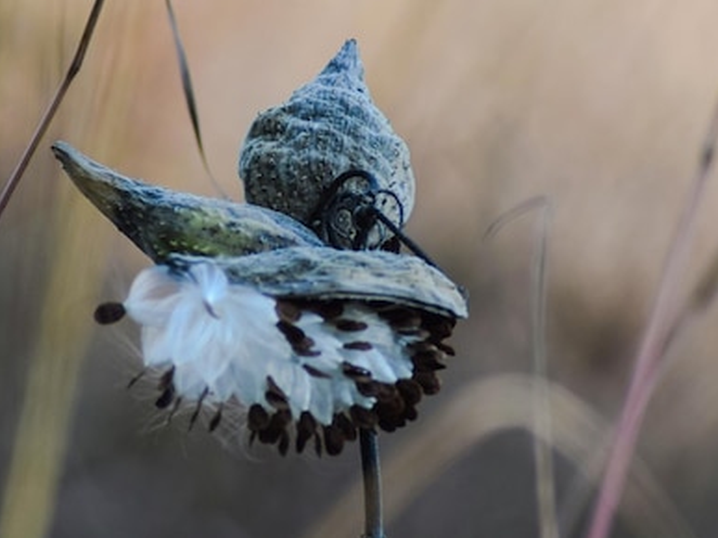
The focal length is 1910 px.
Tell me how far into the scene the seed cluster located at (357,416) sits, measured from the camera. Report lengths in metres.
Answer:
0.397 m
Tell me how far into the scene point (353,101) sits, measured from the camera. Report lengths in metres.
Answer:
0.476 m
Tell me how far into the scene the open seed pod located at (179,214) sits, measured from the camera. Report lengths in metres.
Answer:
0.415 m
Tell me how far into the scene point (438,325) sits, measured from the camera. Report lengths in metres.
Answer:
0.411 m
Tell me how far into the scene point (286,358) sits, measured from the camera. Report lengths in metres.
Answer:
0.394 m
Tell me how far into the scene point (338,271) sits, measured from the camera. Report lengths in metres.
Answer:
0.396 m
